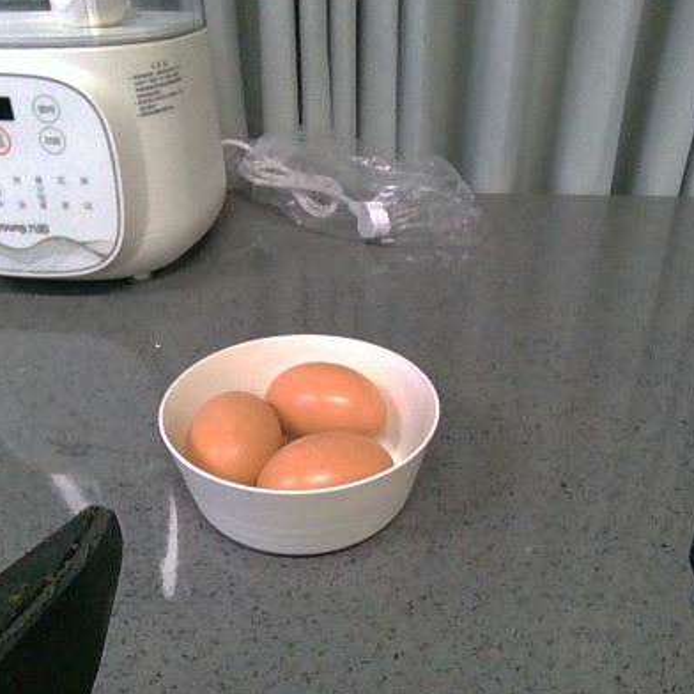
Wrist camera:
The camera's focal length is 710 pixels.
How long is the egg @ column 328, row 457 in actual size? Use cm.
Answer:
Roughly 5.0 centimetres
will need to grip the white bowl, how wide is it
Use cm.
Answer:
Roughly 10.9 centimetres
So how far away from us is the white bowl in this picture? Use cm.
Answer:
Roughly 26.5 centimetres
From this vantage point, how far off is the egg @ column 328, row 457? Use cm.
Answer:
Roughly 27.6 centimetres
